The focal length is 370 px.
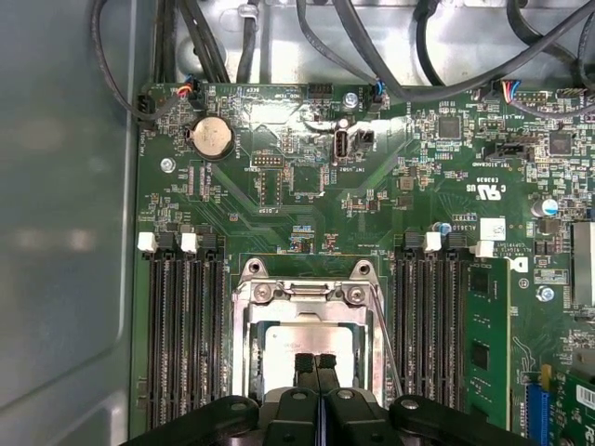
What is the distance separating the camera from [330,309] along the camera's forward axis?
18.0 centimetres

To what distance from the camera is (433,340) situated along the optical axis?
0.605 ft

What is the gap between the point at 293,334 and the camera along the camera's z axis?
0.179m

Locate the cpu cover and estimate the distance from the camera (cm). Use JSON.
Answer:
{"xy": [306, 295], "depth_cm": 18.2}

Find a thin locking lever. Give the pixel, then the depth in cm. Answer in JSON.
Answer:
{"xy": [387, 348], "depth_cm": 18.4}

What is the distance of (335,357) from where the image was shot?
0.158 metres

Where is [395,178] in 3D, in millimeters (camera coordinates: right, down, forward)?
(52, -25, 190)

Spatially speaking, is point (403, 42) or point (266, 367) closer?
point (266, 367)

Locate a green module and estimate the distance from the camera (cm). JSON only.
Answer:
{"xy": [486, 343], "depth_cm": 16.5}

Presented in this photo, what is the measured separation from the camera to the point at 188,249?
0.563 feet

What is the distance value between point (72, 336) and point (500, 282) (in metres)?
0.178

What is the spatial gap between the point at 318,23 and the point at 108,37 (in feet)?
0.363

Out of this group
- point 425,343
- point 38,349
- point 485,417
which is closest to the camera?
point 38,349

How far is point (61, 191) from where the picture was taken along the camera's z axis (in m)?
0.136

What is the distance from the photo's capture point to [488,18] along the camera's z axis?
20.8 cm

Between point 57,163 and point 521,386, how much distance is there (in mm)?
232

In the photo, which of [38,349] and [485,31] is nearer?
[38,349]

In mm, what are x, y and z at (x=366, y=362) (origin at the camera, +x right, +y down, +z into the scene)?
(35, 67, 181)

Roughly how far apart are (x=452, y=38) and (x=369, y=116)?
0.235ft

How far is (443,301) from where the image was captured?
7.27 inches
